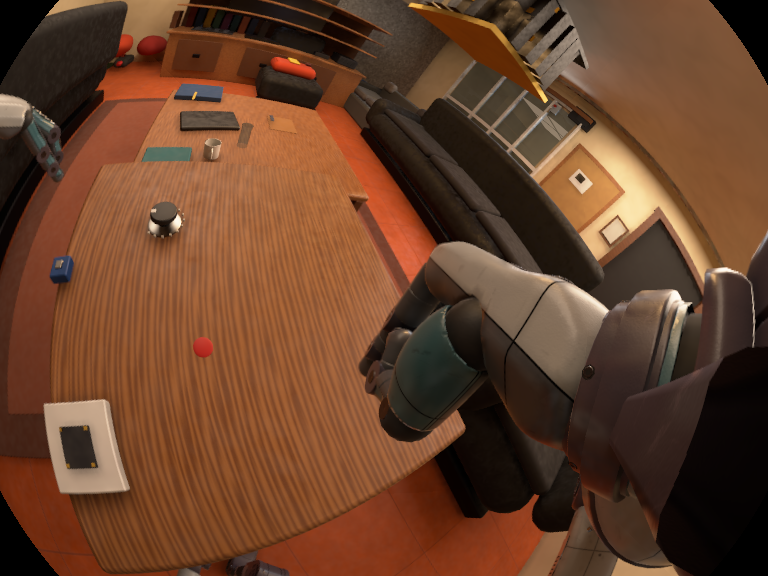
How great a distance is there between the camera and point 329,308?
59.9 cm

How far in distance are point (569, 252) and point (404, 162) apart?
215.4cm

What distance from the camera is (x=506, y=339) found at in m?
0.075

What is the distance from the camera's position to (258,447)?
1.150 feet

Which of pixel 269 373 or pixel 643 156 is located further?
pixel 643 156

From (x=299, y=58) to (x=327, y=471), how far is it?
4.916 metres

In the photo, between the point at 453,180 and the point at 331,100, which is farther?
the point at 331,100

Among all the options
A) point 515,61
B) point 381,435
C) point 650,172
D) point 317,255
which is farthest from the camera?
point 650,172

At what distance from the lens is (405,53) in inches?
168.87

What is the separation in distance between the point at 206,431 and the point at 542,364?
47.4 centimetres

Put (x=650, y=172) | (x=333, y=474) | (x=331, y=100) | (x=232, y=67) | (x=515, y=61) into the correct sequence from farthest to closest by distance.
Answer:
(x=331, y=100) > (x=232, y=67) > (x=650, y=172) > (x=515, y=61) > (x=333, y=474)

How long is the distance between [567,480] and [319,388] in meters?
1.361

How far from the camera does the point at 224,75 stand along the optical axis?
2.561 meters

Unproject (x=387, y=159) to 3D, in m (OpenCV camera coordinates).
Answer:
(0.046, -1.687, 3.156)

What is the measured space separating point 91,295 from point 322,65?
4.767 m

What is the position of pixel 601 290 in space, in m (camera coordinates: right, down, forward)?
(3.300, 0.038, 3.012)

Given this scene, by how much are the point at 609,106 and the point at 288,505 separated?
4.884 m

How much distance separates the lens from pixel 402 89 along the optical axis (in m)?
5.220

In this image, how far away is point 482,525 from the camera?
45.32 inches

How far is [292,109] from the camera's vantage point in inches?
77.80

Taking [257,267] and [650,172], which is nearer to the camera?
[257,267]

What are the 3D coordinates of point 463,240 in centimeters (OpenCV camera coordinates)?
(76.5, -45.7, 241.4)

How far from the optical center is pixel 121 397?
0.249 metres
